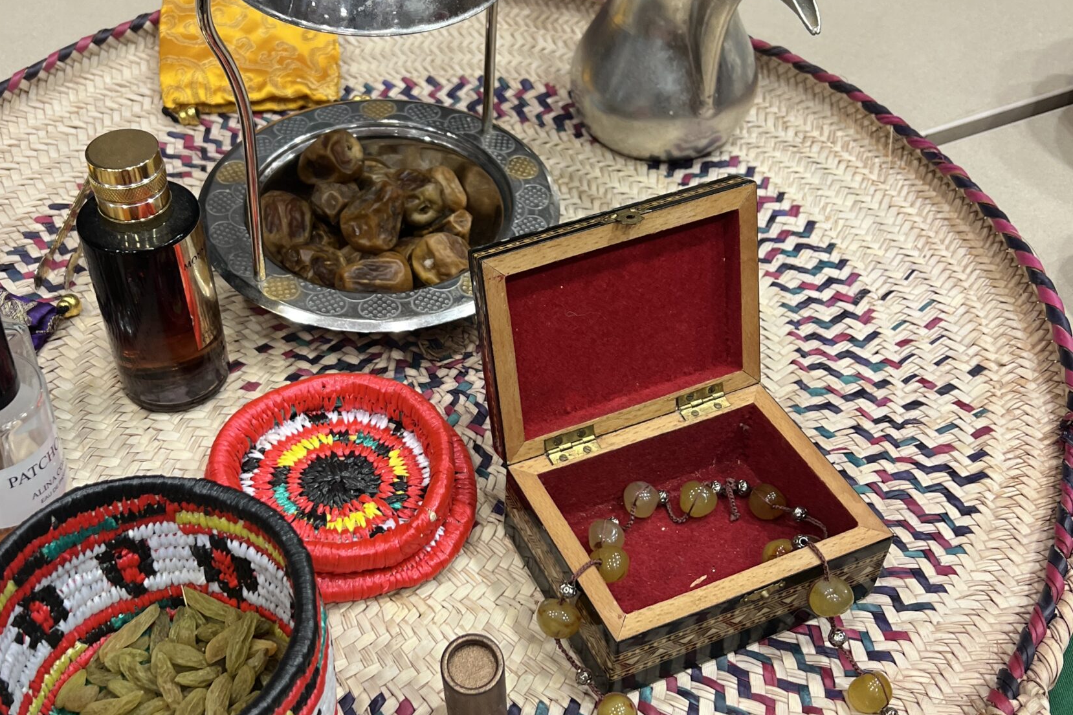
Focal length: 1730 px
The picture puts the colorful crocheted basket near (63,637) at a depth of 73 cm.
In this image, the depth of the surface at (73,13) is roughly 115 cm.
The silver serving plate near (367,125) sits 97 cm from the camera.
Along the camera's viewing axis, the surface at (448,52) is 110 cm out.
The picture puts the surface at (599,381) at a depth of 81 cm.
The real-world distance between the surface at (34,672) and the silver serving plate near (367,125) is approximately 39 cm.
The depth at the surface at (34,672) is 71 cm.
